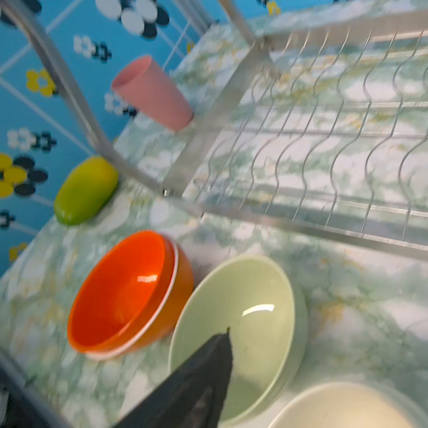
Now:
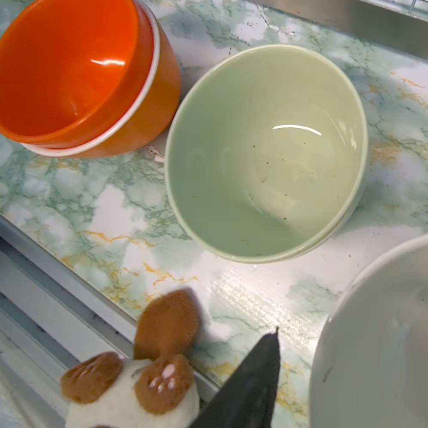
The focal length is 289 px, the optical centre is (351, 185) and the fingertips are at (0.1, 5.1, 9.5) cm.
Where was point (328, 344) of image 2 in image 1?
out of view
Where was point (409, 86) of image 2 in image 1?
[348, 254]
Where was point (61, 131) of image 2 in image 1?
[110, 339]
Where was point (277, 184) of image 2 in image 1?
[242, 355]
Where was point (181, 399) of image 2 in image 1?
out of view
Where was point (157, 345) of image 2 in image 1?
out of view
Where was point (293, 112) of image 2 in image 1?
[254, 300]
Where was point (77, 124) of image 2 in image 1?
[121, 332]
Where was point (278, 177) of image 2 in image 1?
[243, 349]
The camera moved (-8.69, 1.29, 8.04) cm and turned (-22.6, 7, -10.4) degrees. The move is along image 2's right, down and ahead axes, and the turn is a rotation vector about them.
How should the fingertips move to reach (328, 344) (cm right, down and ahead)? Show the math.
Match in image 1: out of view, so can't triangulate
Depth by eye: about 11.4 cm
Right of the camera: about -0.9 cm
Down from the camera: about 5.9 cm
Offset = (right, down, depth) - fingertips = (-0.9, 5.9, 11.4) - (0.1, 5.1, 9.5) = (-1.0, 0.8, 1.9) cm
Between the fingers? maybe
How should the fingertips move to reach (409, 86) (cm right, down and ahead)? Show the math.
Match in image 1: (348, 254)
Lens distortion: small
Without the rotation = (348, 254) rotated by (22.6, -7, 10.4) degrees = (311, 134)
Disparity in x = 311 - 409 = -98 px
Pixels from centre = 311 - 351 = -40 px
Depth = (focal length * move right - pixels from centre * move ahead) / disparity = (289 * (-8.69) - (-40) * 8.04) / (-98) = (-2511.41 - (-321.6)) / (-98) = -2189.81 / (-98) = 22.3 cm
Right of the camera: about 4.4 cm
Down from the camera: about -7.1 cm
Offset = (right, down, depth) - fingertips = (4.4, -7.1, 22.3) - (0.1, 5.1, 9.5) = (4.3, -12.2, 12.8) cm
Between the fingers? no
